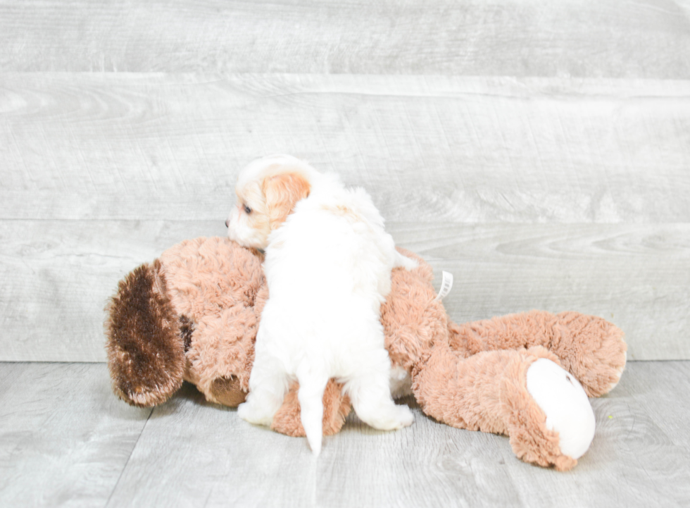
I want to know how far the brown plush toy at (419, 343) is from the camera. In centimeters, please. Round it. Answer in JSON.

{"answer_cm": 79}

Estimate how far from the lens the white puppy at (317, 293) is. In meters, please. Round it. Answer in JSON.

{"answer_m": 0.72}

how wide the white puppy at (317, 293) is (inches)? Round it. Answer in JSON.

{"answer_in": 6}

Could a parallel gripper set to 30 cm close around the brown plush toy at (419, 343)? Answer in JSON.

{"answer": true}

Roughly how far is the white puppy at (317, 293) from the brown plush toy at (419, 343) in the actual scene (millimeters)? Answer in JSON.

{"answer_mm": 137}

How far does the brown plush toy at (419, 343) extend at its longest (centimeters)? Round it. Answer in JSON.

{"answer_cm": 53}

